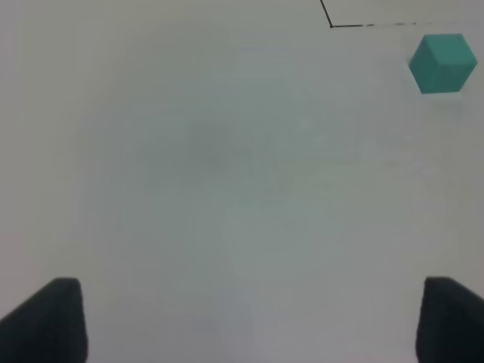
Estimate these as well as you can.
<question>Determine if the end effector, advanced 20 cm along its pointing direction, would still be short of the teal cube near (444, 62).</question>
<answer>Yep</answer>
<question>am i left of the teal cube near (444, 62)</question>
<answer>Yep</answer>
